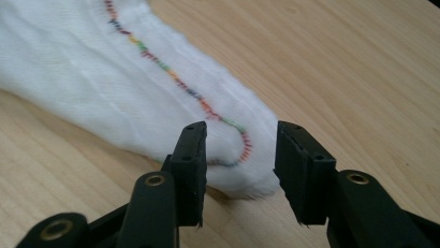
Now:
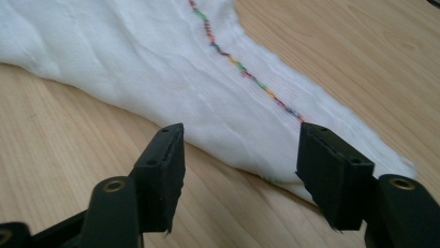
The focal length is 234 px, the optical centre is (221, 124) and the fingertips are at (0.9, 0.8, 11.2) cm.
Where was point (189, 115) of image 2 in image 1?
[66, 92]
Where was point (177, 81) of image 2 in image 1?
[54, 54]
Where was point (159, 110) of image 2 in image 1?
[25, 84]
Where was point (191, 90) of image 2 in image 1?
[72, 66]
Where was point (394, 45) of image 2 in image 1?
[279, 9]
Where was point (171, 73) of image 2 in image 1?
[46, 45]
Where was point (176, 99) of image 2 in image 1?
[50, 73]
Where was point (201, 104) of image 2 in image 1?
[83, 81]
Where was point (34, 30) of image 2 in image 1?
out of view
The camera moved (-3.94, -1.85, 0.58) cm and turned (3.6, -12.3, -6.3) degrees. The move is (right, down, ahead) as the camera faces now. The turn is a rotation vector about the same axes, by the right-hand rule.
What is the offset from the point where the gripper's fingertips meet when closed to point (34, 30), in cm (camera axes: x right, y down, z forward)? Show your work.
Same point in image 1: out of view, so can't triangulate
Depth by eye ≈ 15.5 cm
Right of the camera = (x − centre x) × depth / focal length = (34 − 221) × 15.5 / 234 = -12.4 cm
Down from the camera = (y − centre y) × depth / focal length = (30 − 124) × 15.5 / 234 = -6.2 cm
From the fingertips = (right, down, depth) − fingertips = (-12.4, -6.2, 15.5) − (0.9, 0.8, 11.2) = (-13.3, -7.0, 4.3) cm
Would the fingertips close on that exact spot? no
